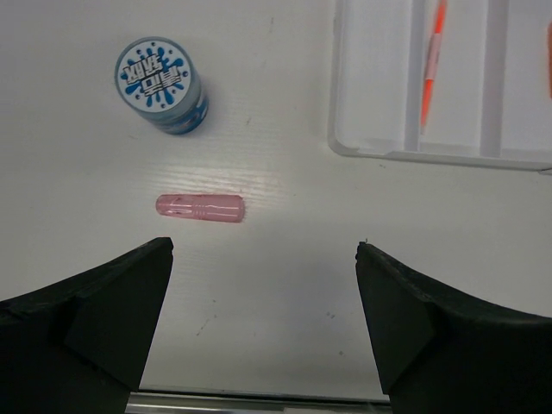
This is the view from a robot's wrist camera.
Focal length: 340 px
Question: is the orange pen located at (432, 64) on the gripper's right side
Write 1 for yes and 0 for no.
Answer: 1

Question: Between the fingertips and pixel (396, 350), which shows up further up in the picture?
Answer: the fingertips

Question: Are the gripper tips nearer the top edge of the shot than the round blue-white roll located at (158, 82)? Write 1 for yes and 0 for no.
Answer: 0

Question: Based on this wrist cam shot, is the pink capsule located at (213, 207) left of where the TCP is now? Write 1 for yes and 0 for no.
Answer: 1

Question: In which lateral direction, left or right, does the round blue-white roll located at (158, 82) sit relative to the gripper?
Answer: left

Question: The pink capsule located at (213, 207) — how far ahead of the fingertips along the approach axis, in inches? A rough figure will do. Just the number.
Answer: 5

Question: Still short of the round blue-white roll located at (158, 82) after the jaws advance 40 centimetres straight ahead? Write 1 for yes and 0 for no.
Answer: 0

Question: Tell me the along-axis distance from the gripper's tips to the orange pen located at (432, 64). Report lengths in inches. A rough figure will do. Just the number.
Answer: 10

